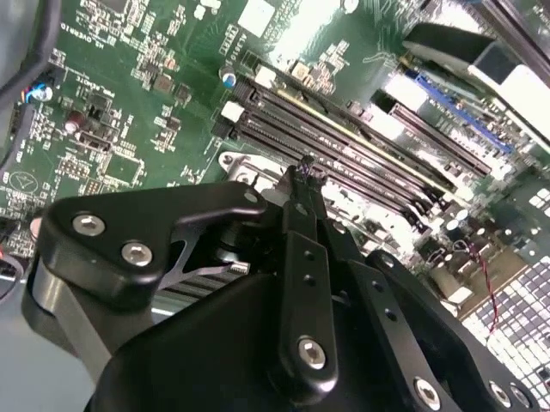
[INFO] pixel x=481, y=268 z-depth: 10 in
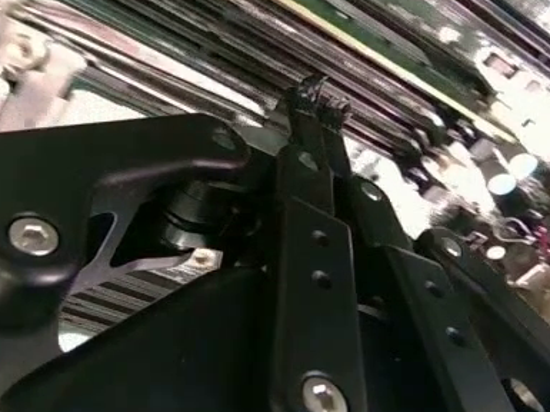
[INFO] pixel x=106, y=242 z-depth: 4 in
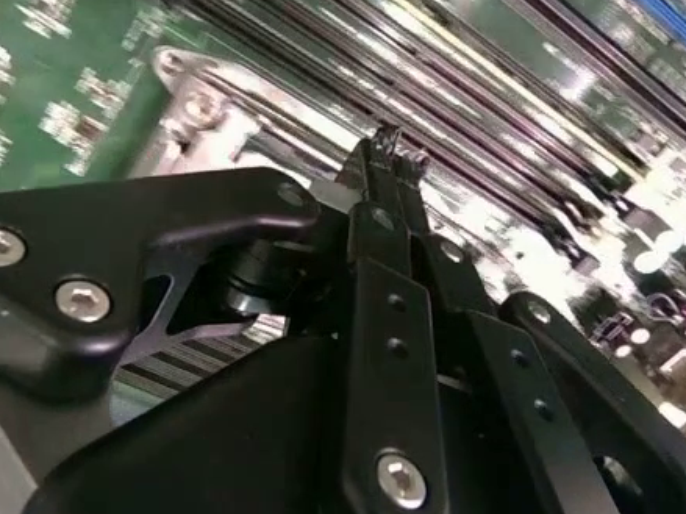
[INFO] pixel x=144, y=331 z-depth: 4 in
